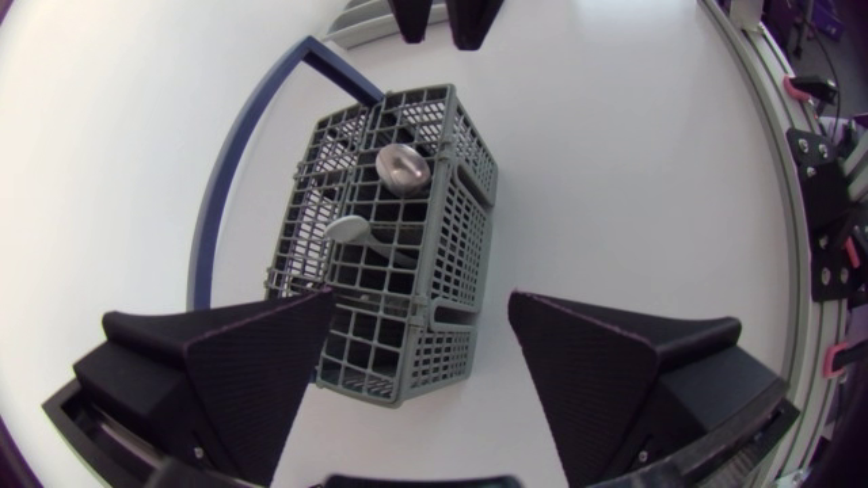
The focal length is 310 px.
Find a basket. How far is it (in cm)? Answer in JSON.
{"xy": [402, 338], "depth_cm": 16.7}
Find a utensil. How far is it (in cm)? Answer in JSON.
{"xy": [402, 167], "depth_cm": 17.6}
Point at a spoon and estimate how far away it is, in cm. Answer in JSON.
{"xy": [347, 229], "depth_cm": 18.6}
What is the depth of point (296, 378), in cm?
7.3
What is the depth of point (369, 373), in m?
0.163
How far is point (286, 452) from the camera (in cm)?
30.3
